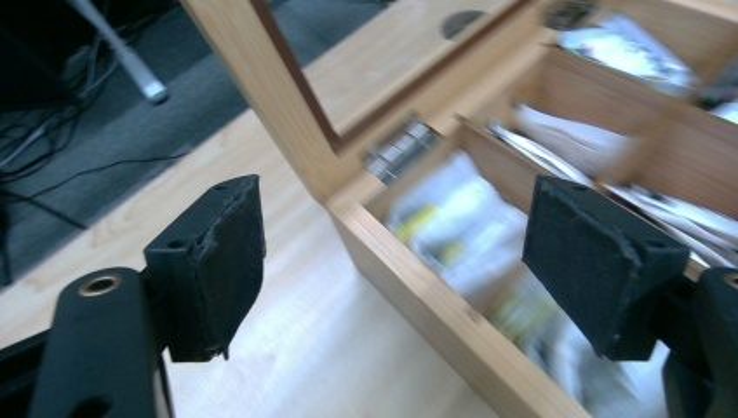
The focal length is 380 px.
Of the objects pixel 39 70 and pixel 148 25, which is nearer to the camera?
pixel 39 70

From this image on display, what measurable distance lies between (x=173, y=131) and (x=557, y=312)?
144.6 cm

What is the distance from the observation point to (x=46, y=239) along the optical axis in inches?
45.92

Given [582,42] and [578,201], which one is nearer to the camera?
[578,201]

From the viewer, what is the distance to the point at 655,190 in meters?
0.207

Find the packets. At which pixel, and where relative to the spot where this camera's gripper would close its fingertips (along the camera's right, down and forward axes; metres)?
[488, 235], offset (0.048, 0.011, 0.071)

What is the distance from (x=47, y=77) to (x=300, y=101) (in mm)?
1510

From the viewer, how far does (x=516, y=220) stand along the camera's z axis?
18.0 cm

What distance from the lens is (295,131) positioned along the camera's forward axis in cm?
15.5

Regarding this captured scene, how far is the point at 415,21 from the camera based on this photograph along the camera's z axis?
0.357 m

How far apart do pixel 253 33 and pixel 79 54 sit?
2.041m

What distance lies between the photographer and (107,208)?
120.0cm

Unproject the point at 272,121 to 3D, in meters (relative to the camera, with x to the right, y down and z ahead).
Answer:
(-0.038, -0.035, 0.148)

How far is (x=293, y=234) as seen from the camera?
25.7 centimetres

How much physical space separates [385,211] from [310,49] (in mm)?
1402

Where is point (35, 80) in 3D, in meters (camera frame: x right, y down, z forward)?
(-1.088, -0.420, 1.225)

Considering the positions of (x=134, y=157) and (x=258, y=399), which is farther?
(x=134, y=157)

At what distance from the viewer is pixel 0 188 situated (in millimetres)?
1298
